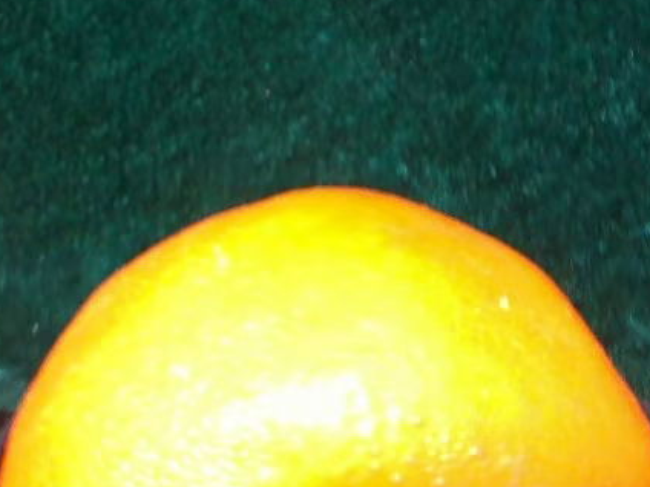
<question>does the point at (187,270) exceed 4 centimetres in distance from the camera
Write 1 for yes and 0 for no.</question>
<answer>1</answer>
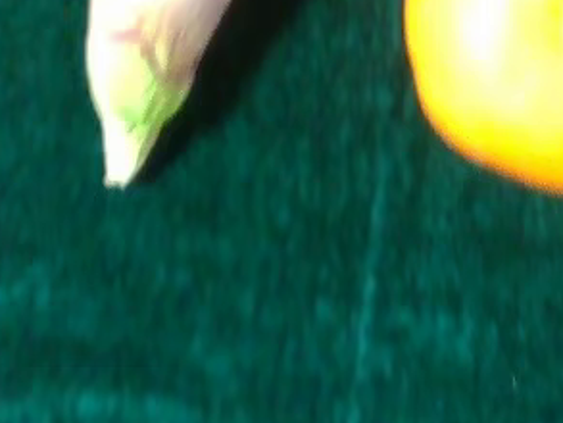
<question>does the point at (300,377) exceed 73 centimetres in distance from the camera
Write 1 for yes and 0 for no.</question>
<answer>0</answer>
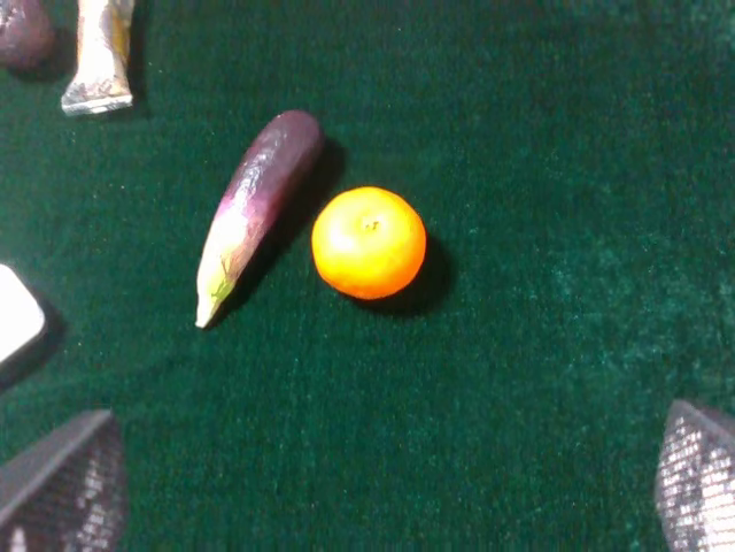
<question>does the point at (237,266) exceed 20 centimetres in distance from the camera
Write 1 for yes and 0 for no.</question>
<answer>1</answer>
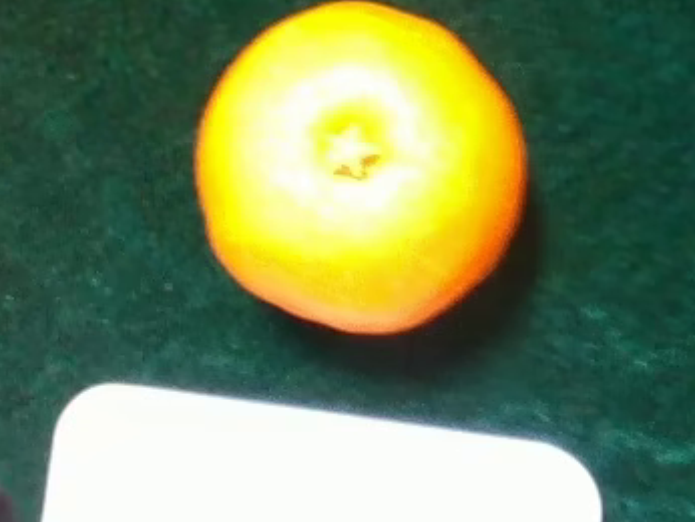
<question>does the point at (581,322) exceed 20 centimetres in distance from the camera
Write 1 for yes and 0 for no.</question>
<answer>1</answer>
